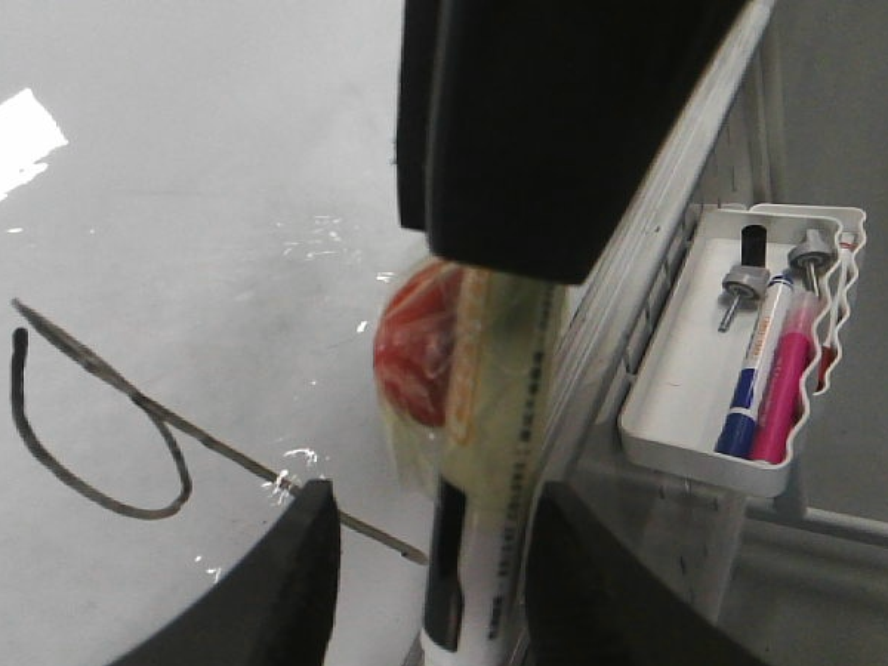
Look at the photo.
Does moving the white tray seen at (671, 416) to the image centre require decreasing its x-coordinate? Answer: yes
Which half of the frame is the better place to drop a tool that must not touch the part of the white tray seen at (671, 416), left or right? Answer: left
